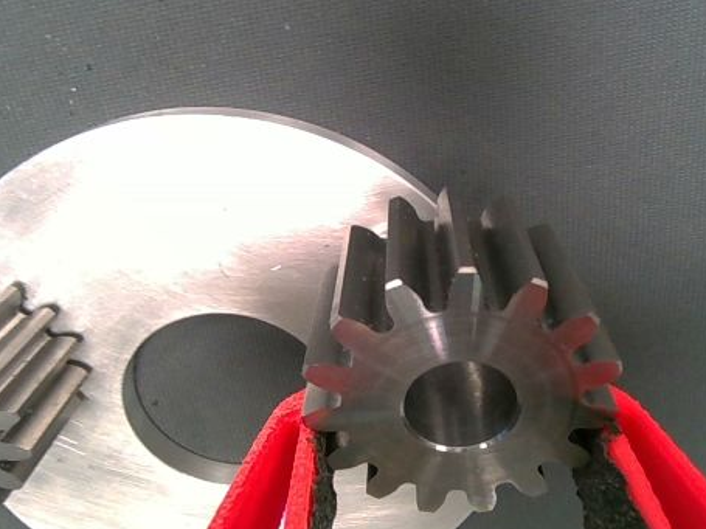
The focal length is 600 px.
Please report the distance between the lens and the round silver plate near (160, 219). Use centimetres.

12 centimetres

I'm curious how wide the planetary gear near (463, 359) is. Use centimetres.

4 centimetres

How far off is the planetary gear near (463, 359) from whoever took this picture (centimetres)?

8 centimetres

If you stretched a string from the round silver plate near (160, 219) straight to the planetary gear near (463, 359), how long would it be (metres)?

0.07 metres

